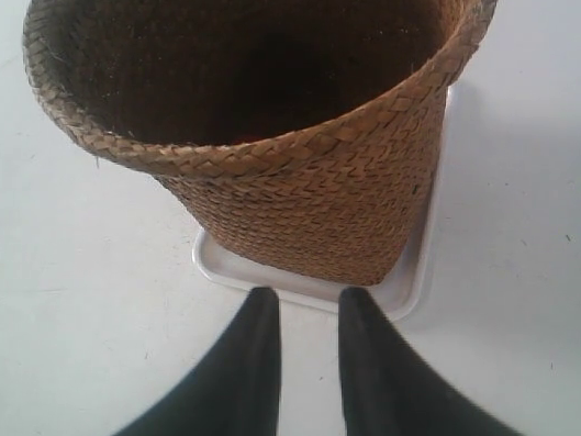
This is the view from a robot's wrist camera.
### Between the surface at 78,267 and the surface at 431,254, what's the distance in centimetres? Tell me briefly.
Around 31.5 centimetres.

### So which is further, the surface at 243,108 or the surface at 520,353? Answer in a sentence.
The surface at 243,108 is more distant.

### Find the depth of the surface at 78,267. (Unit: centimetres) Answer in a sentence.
I'd estimate 50.4 centimetres.

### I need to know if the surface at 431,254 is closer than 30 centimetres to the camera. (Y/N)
N

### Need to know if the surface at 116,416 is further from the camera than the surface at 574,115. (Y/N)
N

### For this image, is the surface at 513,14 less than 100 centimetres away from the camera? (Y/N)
Y

